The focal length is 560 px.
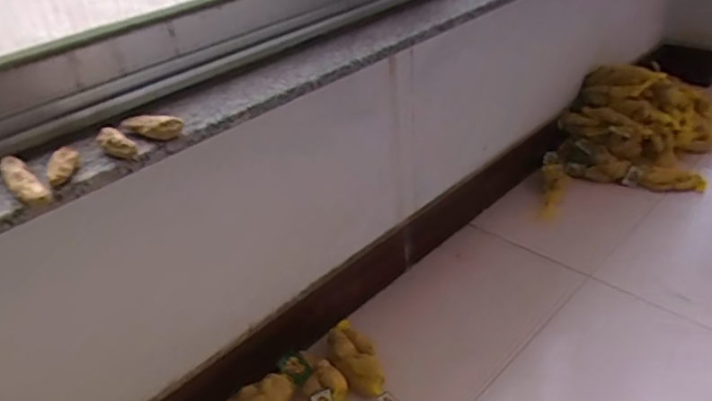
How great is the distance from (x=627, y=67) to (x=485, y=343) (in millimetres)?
645

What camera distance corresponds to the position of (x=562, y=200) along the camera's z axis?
1308 mm

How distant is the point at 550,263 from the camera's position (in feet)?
3.94

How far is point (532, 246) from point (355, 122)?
51.0 cm

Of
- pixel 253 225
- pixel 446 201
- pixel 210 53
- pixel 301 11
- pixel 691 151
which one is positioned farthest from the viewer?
pixel 691 151

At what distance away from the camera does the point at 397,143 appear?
1.10 metres

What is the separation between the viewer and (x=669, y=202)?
4.194 ft

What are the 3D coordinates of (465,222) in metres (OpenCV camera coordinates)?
(0.252, 0.051, 1.281)

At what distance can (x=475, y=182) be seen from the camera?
47.50 inches

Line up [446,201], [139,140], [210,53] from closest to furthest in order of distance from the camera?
[139,140] → [210,53] → [446,201]

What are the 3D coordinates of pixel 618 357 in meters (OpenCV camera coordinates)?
(0.463, 0.277, 0.979)

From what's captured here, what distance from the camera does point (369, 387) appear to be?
980 millimetres

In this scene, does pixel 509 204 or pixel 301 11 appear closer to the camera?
pixel 301 11

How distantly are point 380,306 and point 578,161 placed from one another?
1.964ft

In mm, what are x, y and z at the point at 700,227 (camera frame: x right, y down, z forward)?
(795, 61, 1280)

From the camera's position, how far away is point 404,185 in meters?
1.16

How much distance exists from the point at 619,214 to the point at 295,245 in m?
0.74

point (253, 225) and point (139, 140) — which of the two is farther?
point (253, 225)

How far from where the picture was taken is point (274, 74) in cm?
70.8

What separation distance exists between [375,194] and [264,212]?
0.22 m

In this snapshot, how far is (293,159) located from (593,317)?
2.085 feet

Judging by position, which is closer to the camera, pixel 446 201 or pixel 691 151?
pixel 446 201

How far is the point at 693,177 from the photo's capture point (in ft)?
4.25
